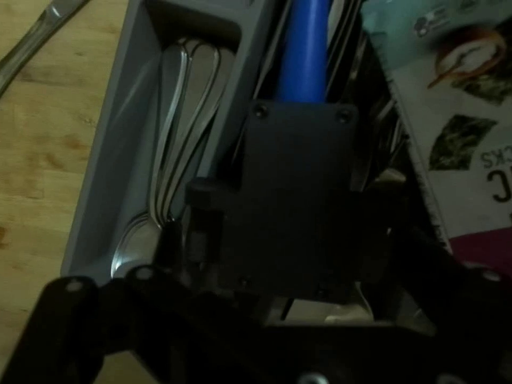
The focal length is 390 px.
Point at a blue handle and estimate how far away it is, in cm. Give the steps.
Location: (302, 84)
Edge pixels: (284, 50), (326, 51)
Size in pixels = √((326 − 284)² + (51 − 50)²) = 42 px
Real size ≈ 1.8 cm
Depth = focal length × real size ÷ size in pixels = 390 × 1.8 ÷ 42 = 16.7 cm
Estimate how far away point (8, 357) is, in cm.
33.3
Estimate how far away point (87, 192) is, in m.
0.235
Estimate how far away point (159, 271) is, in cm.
11.7
